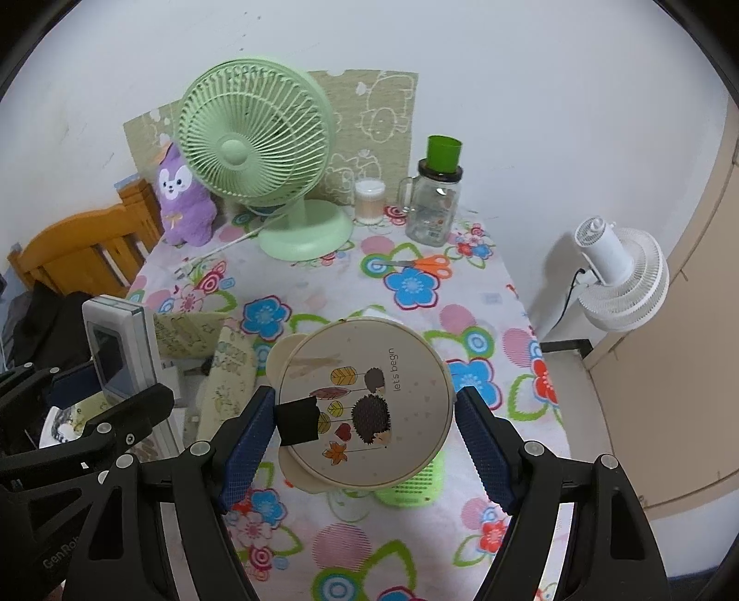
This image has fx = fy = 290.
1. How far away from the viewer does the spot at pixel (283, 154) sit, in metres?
0.272 metres.
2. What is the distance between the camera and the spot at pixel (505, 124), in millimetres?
415 millimetres.
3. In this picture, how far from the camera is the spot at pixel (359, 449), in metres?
0.103 metres.
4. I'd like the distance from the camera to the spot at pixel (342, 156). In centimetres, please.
48.2 centimetres.
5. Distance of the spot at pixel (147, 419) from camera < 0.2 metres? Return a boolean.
True
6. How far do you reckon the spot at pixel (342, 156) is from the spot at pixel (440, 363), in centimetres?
49.4 centimetres.
